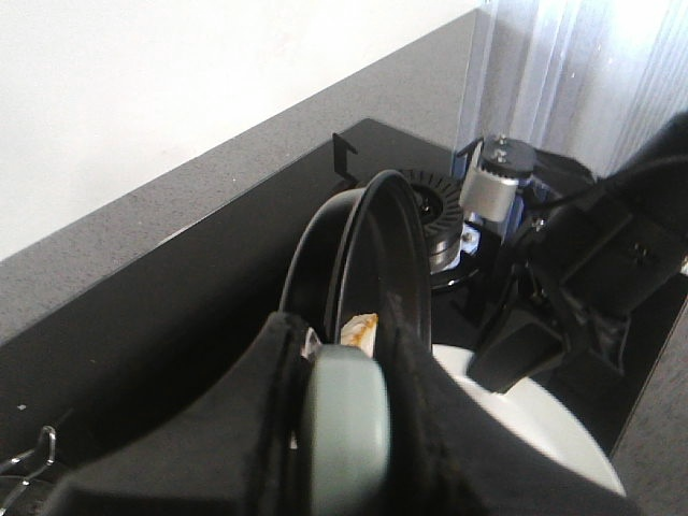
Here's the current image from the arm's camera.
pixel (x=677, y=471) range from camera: 351 millimeters
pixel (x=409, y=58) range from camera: 873 millimeters
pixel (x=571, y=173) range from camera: 266 millimeters
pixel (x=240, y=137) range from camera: 680 millimeters
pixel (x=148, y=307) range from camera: 466 millimeters
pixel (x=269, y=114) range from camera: 702 millimeters
